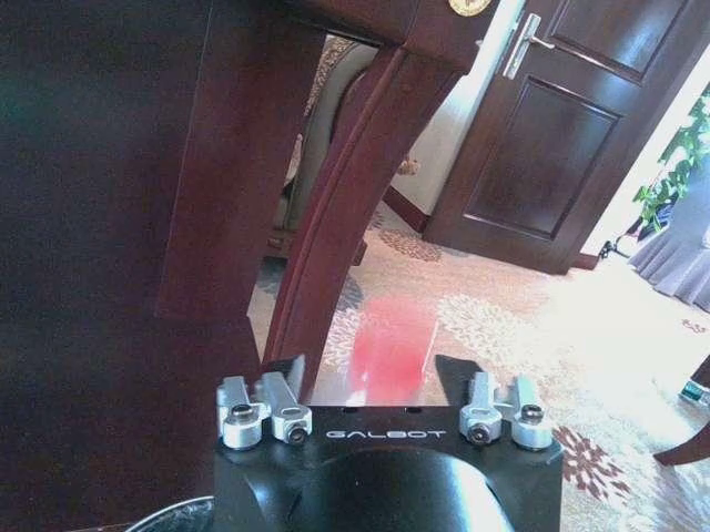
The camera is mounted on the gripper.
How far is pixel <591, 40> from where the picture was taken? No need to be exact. 164 centimeters
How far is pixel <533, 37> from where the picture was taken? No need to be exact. 158 centimeters
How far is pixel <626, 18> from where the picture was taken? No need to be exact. 162 centimeters
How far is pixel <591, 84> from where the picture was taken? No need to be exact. 169 centimeters
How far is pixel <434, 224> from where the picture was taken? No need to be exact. 190 centimeters
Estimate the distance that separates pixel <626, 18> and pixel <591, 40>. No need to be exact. 14 centimeters
